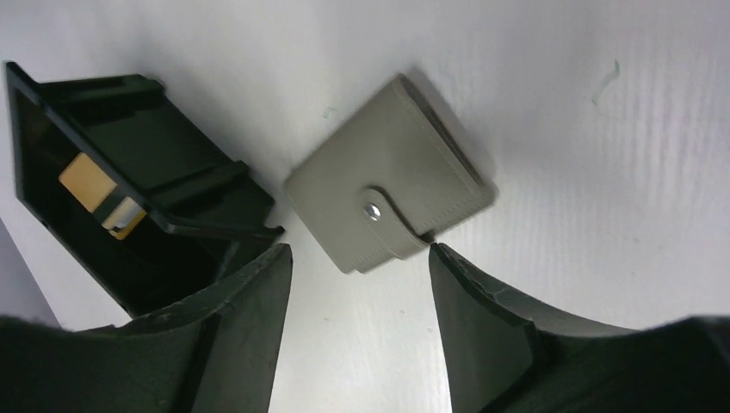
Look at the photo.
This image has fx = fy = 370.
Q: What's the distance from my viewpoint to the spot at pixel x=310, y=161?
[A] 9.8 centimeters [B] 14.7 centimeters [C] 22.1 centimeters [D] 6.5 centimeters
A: C
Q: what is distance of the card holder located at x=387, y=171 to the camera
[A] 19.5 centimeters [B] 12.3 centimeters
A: A
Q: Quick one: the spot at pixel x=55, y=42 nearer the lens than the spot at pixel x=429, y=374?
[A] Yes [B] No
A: B
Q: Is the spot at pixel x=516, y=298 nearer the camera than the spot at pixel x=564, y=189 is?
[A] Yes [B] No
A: A
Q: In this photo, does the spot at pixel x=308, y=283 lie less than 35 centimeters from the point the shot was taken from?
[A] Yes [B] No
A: A
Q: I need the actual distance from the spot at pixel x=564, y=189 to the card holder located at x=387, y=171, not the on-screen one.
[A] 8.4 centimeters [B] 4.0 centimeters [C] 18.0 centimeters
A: A
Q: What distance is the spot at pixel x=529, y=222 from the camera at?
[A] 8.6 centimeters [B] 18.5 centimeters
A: B
